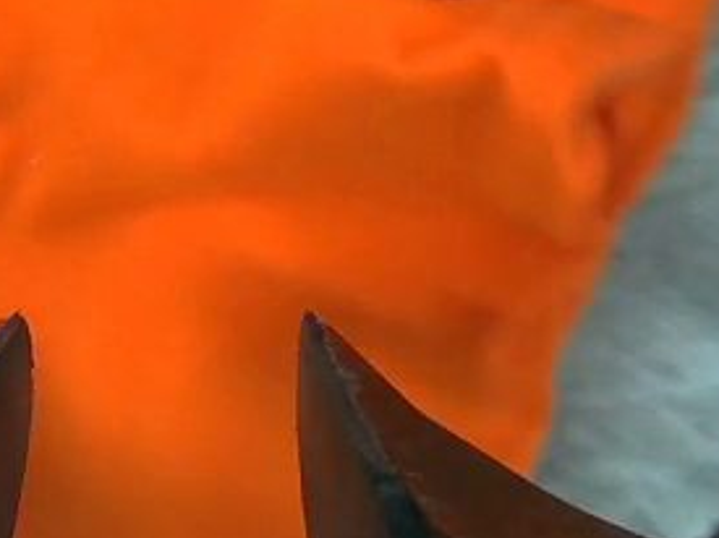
Input: What distance is the shirt at x=124, y=40 from the camera at? (in centimeters) No need to be exact.
Output: 18
Input: What distance is pixel x=168, y=35 from the camera at? (in centimeters) No need to be exact.
Output: 18
Input: What distance is pixel x=354, y=202 from the camera at? (in centimeters) No need to be exact.
Output: 19
Input: What distance is pixel x=704, y=181 from the camera at? (in centimeters) No need to be exact.
Output: 21
